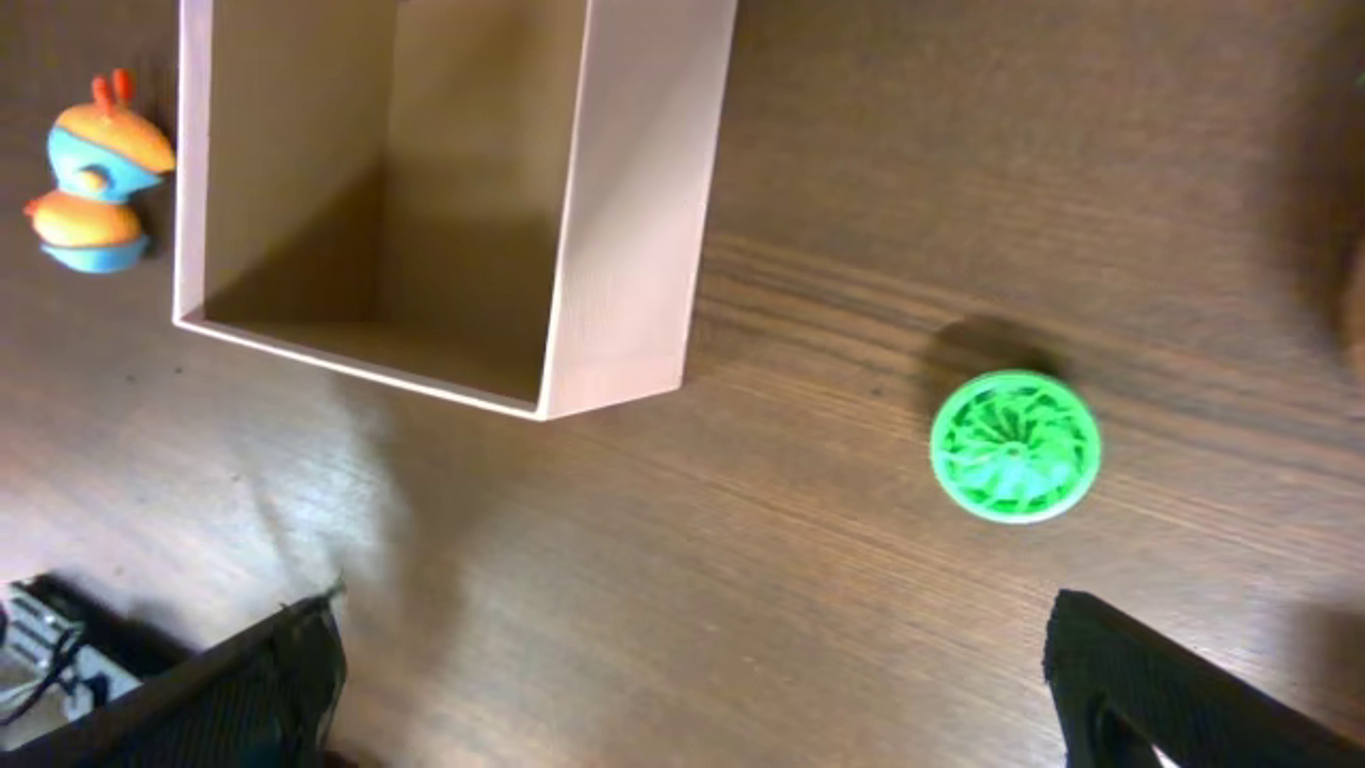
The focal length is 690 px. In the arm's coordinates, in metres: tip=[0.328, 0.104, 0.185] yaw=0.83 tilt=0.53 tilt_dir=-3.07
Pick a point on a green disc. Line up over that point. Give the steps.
Green disc: pixel (1016, 429)
Going straight down, the gripper lands at: (872, 437)
Offset right in the picture ≈ 0.051 m
Offset up in the picture ≈ 0.010 m
Picture right, in the arm's axes = (cos(yaw), sin(yaw)) = (cos(0.83), sin(0.83)) = (0.675, 0.738)
Picture up, in the arm's axes = (-sin(yaw), cos(yaw)) = (-0.738, 0.675)
Move = offset right × picture right + offset up × picture up = 0.051 × (0.675, 0.738) + 0.010 × (-0.738, 0.675) = (0.027, 0.044) m
New position = tip + move = (0.328, 0.104) + (0.027, 0.044) = (0.355, 0.148) m
Distance to move = √(0.027² + 0.044²) = 0.052 m
Already lined up (within 0.02 m)? 0.052 ≥ 0.02, so no
